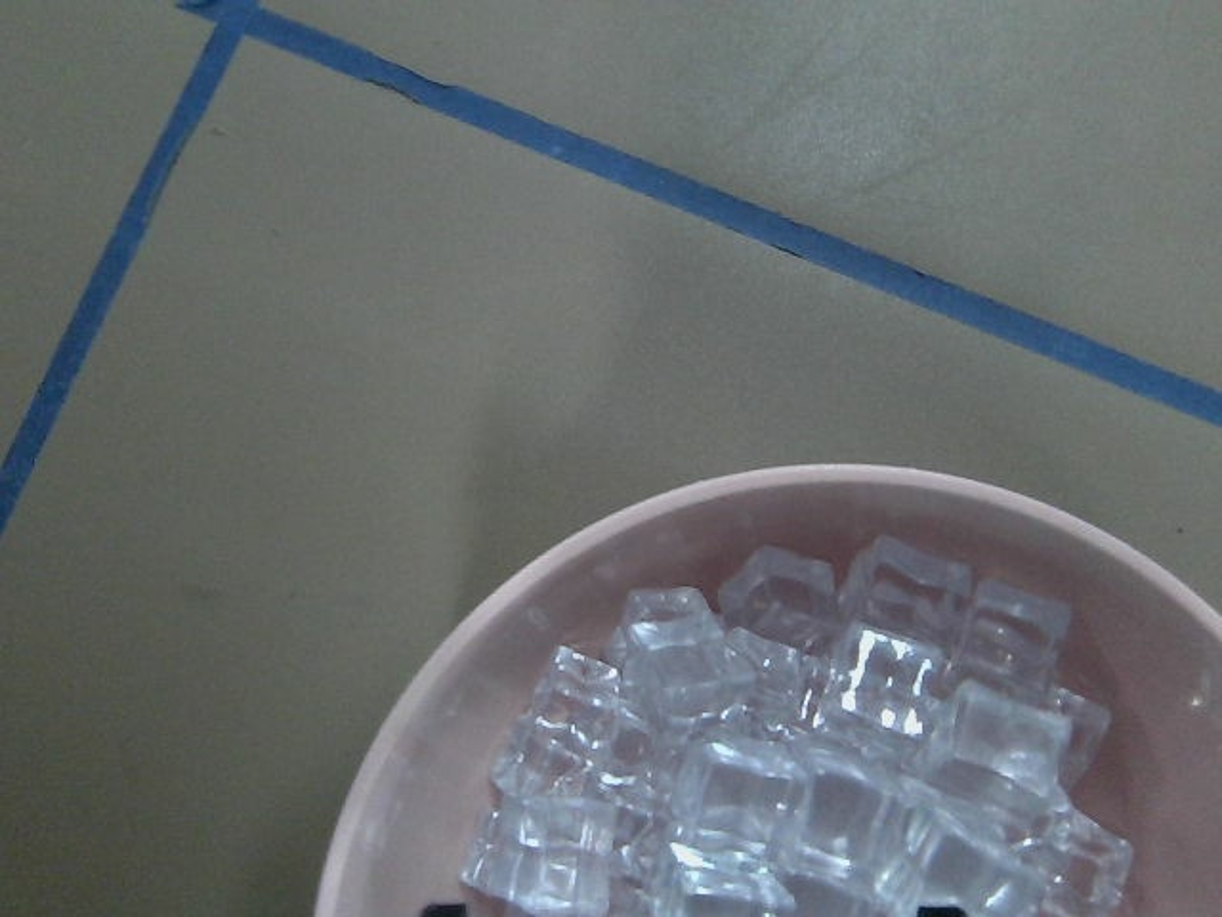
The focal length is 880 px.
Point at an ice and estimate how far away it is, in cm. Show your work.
Position in the image: (783, 593)
Edges: (731, 580), (843, 615)
Apparent size = √((843 - 731)² + (615 - 580)²) = 117 px
Actual size ≈ 2.9 cm
Depth = focal length × actual size / apparent size = 880 × 2.9 / 117 = 21.8 cm
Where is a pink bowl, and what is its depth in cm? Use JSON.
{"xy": [1142, 650], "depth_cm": 18.7}
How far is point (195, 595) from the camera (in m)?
0.272
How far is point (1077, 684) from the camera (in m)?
0.207
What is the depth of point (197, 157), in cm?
28.1
